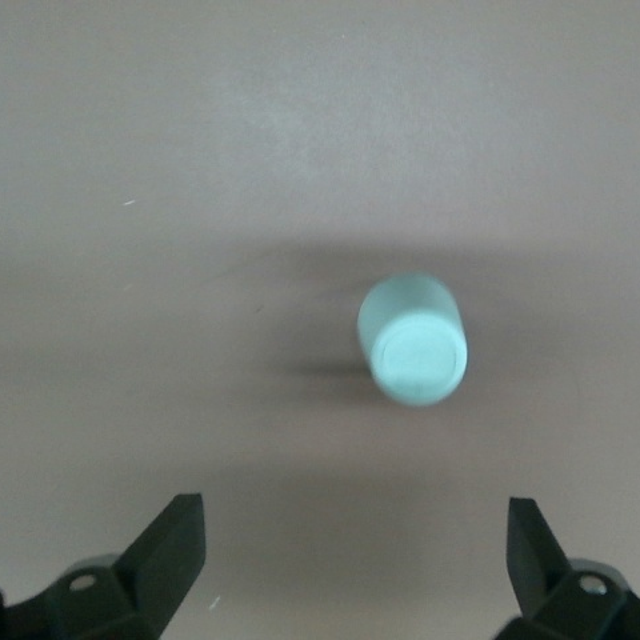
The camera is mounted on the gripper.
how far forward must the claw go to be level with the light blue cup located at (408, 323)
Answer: 134 millimeters.
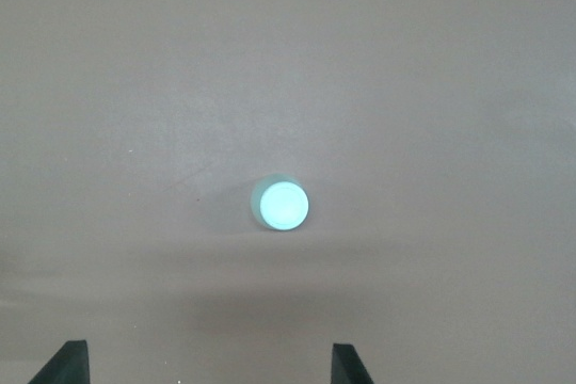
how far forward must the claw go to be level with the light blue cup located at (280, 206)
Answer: 317 millimeters.
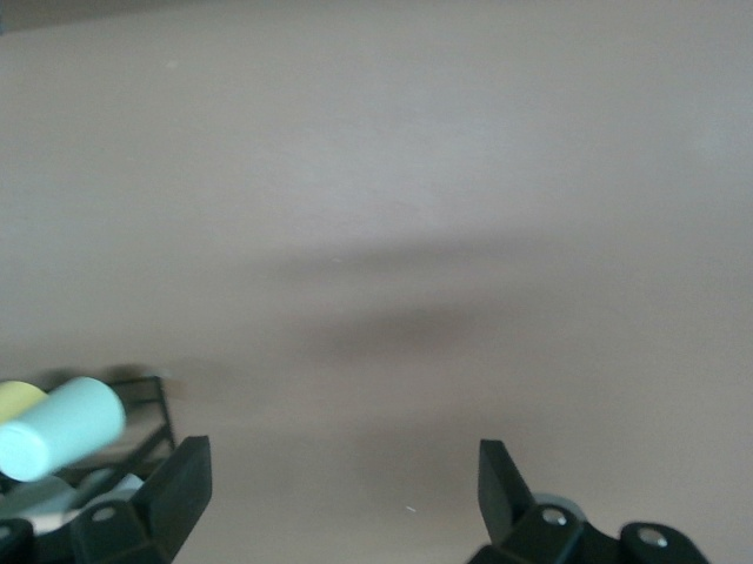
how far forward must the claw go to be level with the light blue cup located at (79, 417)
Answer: 266 millimeters.
